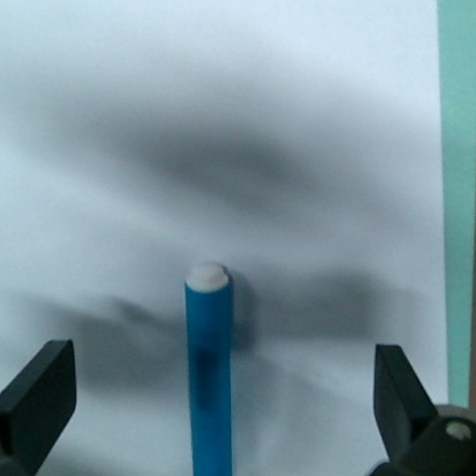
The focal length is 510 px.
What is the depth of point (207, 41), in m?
0.17
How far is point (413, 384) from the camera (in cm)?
12.3
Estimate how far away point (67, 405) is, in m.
0.14
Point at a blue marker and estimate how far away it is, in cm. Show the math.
Pixel: (208, 286)
Edge pixels: (189, 374), (230, 374)
Span in the image = 230 - 189 = 41 px
Real span: about 1.5 cm
Depth = focal length * real span / span in the image = 510 * 1.5 / 41 = 18.7 cm
